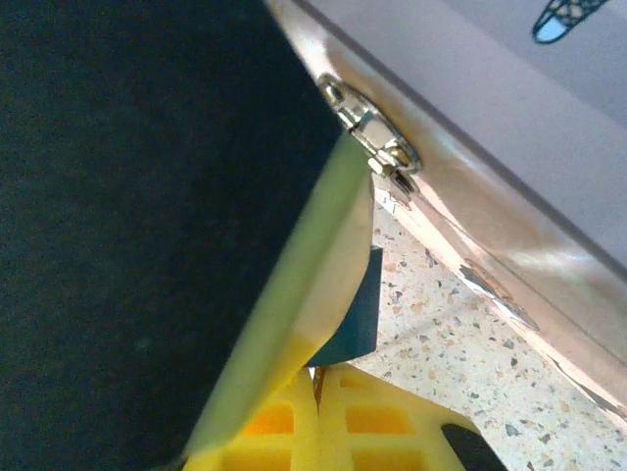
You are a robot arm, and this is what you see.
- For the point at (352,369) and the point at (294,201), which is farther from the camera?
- It's the point at (352,369).
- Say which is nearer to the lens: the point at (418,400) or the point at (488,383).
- The point at (418,400) is nearer the lens.
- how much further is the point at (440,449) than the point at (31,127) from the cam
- Something like 0.030m.
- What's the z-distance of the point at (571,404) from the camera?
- The depth is 0.118m.
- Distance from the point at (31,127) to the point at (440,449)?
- The distance is about 0.063m.
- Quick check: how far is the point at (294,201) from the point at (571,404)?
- ~0.127m
